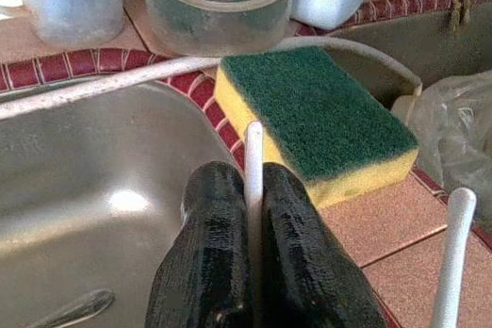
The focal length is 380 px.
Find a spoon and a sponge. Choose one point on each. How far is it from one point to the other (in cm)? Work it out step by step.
Spoon: at (93, 303), depth ≈ 29.7 cm
Sponge: at (330, 131), depth ≈ 18.6 cm
Offset across the image ≈ 19.9 cm
Depth offset = 29.7 − 18.6 = 11.1 cm
Total distance = √(offset across the image² + depth offset²) = √(19.9² + 11.1²) = 22.8 cm
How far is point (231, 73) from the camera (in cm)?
21.1
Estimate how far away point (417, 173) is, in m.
0.204
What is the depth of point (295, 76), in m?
0.212
